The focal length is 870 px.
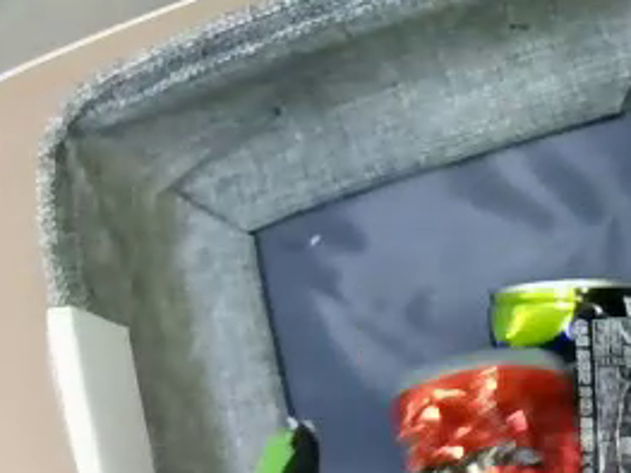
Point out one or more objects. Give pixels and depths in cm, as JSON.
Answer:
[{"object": "dark can", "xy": [613, 399], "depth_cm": 25.3}, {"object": "CAN basket", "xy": [152, 327], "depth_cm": 30.6}]

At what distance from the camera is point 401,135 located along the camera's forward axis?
317 millimetres

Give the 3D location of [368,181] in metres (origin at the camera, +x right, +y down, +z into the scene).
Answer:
(0.020, -0.021, 0.329)

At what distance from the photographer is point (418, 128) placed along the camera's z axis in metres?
0.31

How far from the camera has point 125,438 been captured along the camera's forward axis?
0.26 meters

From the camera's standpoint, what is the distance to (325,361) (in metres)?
0.33

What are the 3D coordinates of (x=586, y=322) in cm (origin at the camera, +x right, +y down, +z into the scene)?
(8.2, 2.6, 25.6)

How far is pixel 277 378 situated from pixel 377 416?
1.66 inches

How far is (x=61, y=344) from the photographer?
0.831 feet

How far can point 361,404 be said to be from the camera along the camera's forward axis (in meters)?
0.32

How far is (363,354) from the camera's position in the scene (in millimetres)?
324

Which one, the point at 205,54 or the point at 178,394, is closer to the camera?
the point at 205,54

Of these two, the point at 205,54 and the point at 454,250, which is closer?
the point at 205,54

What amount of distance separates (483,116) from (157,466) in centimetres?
16.7

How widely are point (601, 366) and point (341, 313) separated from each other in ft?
0.35

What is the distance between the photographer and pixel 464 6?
27.1cm

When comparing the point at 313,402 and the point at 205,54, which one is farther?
the point at 313,402

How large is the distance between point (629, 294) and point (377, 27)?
11.8 centimetres
